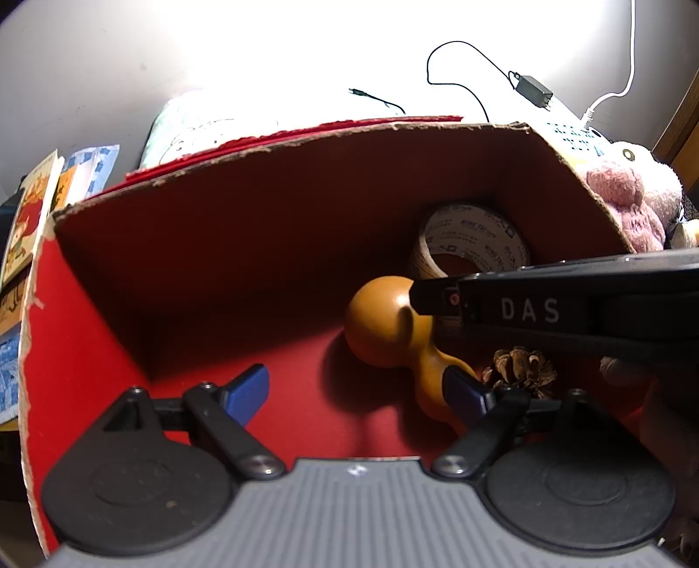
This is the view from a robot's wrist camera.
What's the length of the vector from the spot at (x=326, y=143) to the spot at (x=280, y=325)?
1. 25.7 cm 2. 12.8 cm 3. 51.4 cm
2
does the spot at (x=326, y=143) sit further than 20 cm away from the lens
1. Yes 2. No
2
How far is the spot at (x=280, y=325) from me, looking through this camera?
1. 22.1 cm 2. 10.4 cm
1
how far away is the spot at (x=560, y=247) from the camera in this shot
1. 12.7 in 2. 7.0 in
2
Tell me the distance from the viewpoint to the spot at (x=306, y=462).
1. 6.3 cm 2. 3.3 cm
1
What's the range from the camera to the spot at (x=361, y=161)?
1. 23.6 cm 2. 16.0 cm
2
